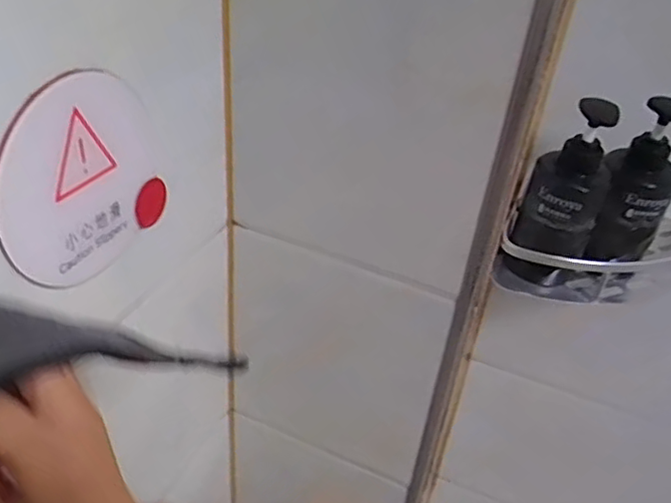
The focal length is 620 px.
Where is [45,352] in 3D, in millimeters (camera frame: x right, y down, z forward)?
(-132, 46, 281)

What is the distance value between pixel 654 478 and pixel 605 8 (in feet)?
2.77

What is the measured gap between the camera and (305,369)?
29.23 inches

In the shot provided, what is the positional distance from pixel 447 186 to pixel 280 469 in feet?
1.57

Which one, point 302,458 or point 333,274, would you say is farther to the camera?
point 302,458

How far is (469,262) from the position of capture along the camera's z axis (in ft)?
1.80

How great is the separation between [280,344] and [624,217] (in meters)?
0.40

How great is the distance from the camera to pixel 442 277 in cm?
57.5

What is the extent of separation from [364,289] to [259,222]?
130 millimetres

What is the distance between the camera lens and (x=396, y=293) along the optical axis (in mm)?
614

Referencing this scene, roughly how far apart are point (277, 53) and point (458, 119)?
179 mm

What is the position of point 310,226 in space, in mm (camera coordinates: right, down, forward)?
(-26, -26, 620)

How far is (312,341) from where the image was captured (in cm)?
71.6

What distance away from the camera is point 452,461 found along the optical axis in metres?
1.14

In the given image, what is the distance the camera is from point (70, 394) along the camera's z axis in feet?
0.95

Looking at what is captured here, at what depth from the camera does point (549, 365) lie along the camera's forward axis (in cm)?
90.6

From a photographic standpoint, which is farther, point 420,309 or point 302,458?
point 302,458

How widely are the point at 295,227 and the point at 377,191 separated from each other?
10.3 centimetres

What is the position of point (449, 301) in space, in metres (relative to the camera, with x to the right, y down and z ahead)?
(0.108, 0.048, 0.586)

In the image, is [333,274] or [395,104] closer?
[395,104]

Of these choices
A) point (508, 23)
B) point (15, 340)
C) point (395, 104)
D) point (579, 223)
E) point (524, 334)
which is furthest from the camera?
point (524, 334)

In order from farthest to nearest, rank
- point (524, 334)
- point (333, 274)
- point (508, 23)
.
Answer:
1. point (524, 334)
2. point (333, 274)
3. point (508, 23)

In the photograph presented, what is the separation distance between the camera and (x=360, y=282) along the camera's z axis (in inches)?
24.89
